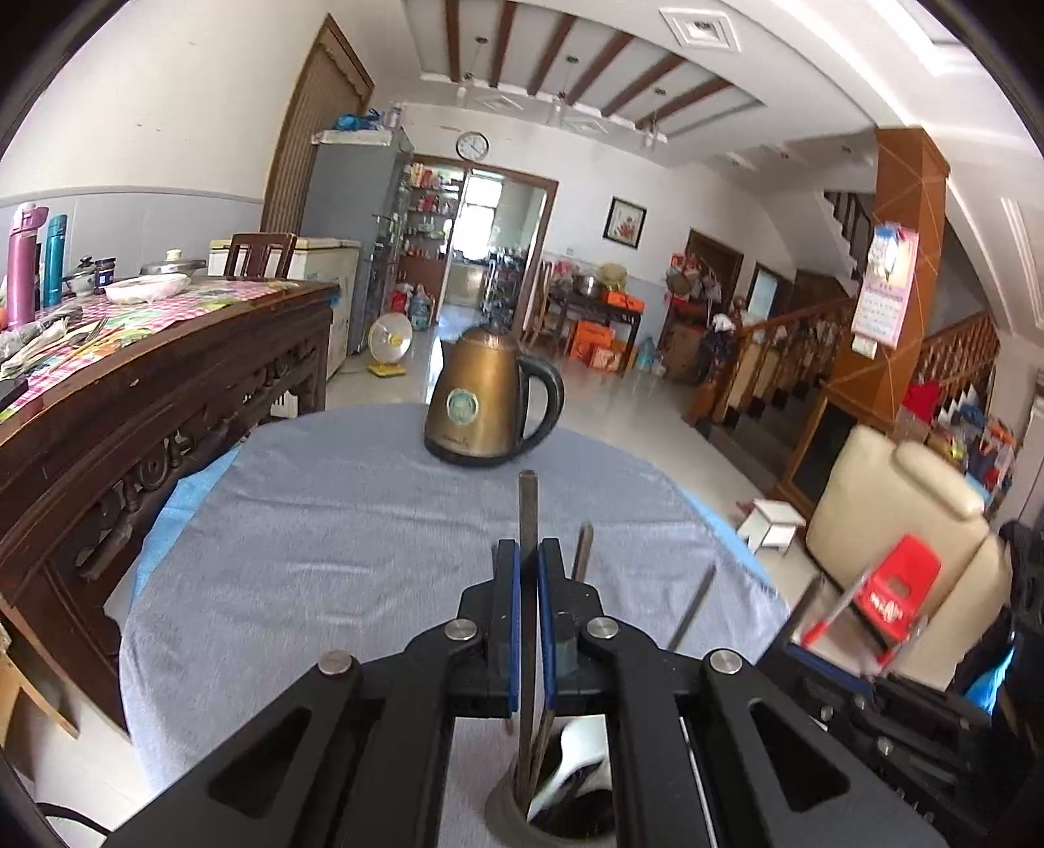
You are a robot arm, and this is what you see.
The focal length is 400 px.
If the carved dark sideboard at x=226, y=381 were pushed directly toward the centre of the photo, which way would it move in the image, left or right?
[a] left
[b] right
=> b
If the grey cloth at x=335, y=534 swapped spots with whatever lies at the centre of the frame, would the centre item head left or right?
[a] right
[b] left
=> b
